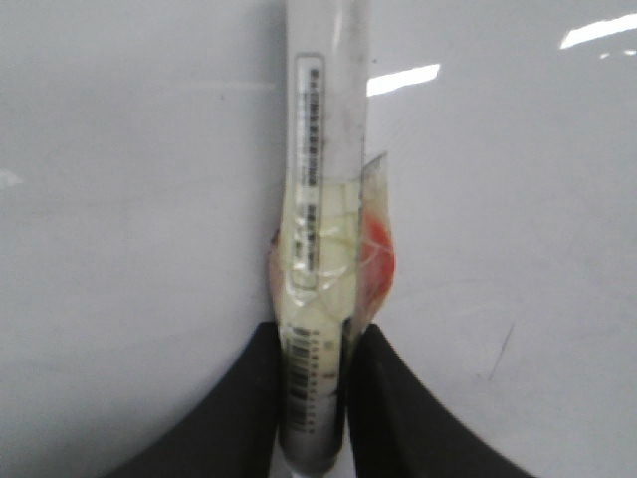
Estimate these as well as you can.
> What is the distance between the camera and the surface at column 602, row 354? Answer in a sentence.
It's about 13.8 cm away.
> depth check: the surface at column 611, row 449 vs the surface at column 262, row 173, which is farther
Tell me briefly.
Looks like the surface at column 611, row 449.
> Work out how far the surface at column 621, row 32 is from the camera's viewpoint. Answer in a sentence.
I'd say 12.0 cm.
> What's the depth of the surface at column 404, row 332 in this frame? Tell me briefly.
Estimated at 12.8 cm.
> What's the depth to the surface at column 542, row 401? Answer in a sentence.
I'd say 13.8 cm.
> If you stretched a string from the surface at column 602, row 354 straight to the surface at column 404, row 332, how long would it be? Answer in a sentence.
They're about 5.8 cm apart.
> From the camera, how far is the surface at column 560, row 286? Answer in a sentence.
Its depth is about 13.2 cm.
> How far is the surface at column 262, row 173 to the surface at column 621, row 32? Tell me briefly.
Close to 9.4 cm.
